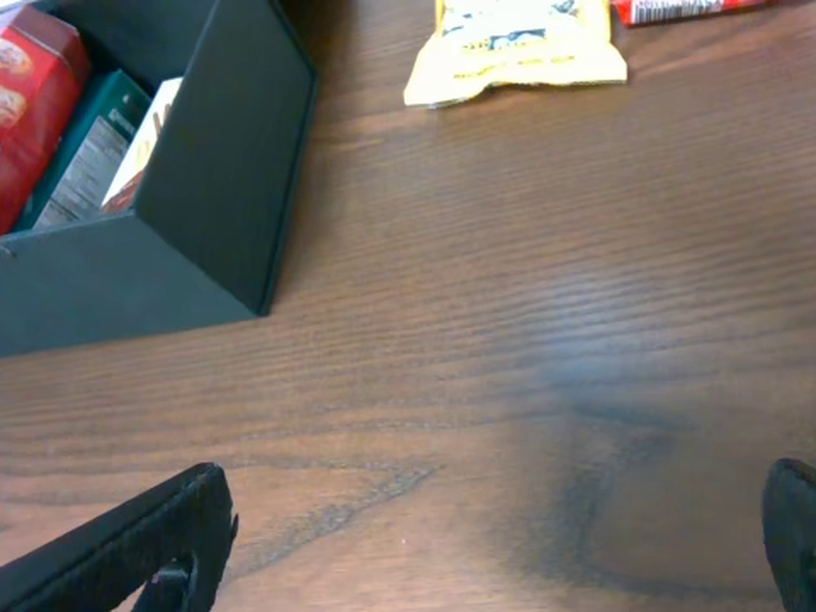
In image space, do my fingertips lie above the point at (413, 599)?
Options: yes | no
yes

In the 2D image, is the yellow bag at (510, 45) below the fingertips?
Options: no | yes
no

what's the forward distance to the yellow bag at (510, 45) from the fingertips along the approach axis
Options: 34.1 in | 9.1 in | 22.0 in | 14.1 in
9.1 in

